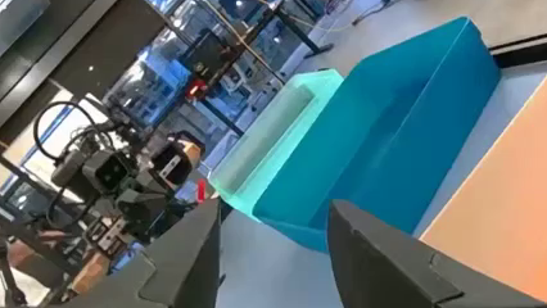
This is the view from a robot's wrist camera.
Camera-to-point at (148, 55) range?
448 cm

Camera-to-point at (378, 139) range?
52 cm

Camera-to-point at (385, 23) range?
374 cm

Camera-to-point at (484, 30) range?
236 cm

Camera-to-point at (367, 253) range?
8 cm

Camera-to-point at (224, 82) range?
480 cm

